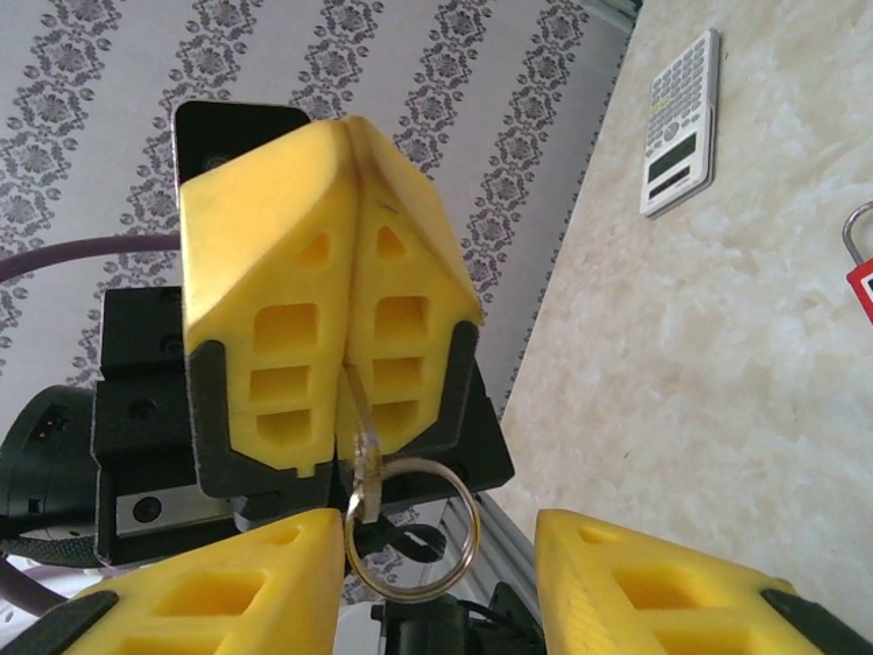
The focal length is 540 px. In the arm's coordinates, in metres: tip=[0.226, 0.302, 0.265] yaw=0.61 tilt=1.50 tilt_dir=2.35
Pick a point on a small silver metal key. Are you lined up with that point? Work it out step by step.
Small silver metal key: at (359, 457)
Going straight down, the gripper lands: right of the picture
Offset right in the picture ≈ 0.002 m
Offset up in the picture ≈ 0.010 m
Picture right, in the arm's axes = (cos(yaw), sin(yaw)) = (cos(0.61), sin(0.61)) = (0.820, 0.573)
Picture up, in the arm's axes = (-sin(yaw), cos(yaw)) = (-0.573, 0.820)
Move = offset right * picture right + offset up * picture up = 0.002 * (0.820, 0.573) + 0.010 * (-0.573, 0.820) = (-0.004, 0.009) m
New position = tip + move = (0.226, 0.302) + (-0.004, 0.009) = (0.222, 0.311) m
Distance to move = sqrt((-0.004)^2 + 0.009^2) = 0.010 m
Lined up (within 0.02 m)? 0.010 < 0.02, so yes
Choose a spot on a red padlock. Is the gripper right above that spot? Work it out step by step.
Red padlock: at (860, 266)
Going straight down, the gripper lands: right of the picture
Offset right in the picture ≈ 0.040 m (measured parallel to the ground, though from here the point appears left of the landing spot)
Offset up in the picture ≈ 0.194 m
Picture right, in the arm's axes = (cos(yaw), sin(yaw)) = (cos(0.61), sin(0.61)) = (0.820, 0.573)
Picture up, in the arm's axes = (-sin(yaw), cos(yaw)) = (-0.573, 0.820)
Move = offset right * picture right + offset up * picture up = 0.040 * (0.820, 0.573) + 0.194 * (-0.573, 0.820) = (-0.078, 0.182) m
New position = tip + move = (0.226, 0.302) + (-0.078, 0.182) = (0.148, 0.484) m
Distance to move = sqrt((-0.078)^2 + 0.182^2) = 0.198 m
Lined up (within 0.02 m)? 0.198 >= 0.02, so no
